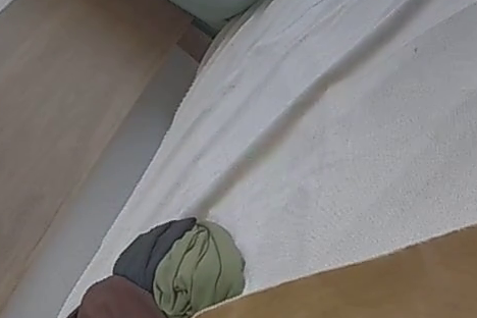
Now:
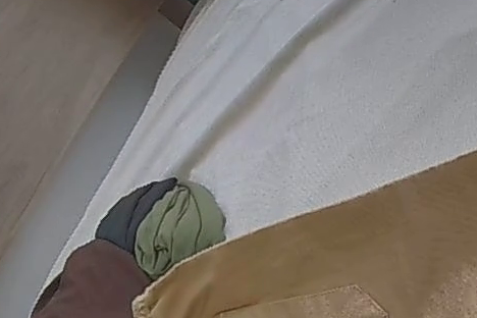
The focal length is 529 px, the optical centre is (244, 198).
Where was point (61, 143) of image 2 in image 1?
[78, 174]
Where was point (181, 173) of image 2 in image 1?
[200, 213]
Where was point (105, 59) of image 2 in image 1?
[124, 91]
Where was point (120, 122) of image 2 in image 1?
[137, 155]
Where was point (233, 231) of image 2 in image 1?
[254, 278]
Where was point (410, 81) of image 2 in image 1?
[430, 134]
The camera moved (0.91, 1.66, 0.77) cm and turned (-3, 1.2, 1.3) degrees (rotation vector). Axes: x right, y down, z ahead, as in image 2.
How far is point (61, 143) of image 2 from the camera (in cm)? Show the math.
Match in image 1: (78, 174)
Lens distortion: too large to triangulate
Estimated depth ≈ 111.5 cm
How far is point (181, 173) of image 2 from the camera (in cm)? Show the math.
Match in image 1: (200, 213)
Lens distortion: small
Without the rotation = (200, 213) rotated by (3, -1.2, -1.3) degrees = (189, 186)
Shift in y = 186 − 173 = 13 px
Pixels from centre = 186 − 198 = -12 px
Depth = (focal length × move down − pixels from centre × move ahead) / shift = (529 × 1.66 − (-12) × 0.77) / 13 = (878.14 − (-9.24)) / 13 = 887.38 / 13 = 68.3 cm
